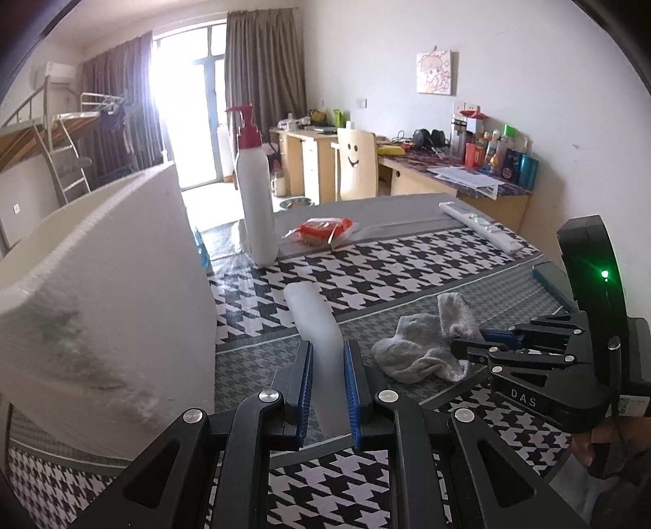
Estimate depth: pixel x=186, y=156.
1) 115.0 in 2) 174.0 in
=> 1)
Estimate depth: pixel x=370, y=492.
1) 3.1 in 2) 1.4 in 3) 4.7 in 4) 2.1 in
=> 3)
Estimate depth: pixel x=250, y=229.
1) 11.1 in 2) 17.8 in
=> 1)
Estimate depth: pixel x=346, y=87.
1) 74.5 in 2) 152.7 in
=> 1)
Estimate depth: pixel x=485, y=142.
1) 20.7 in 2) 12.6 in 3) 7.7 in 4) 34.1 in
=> 4)
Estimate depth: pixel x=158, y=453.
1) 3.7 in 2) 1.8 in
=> 2)
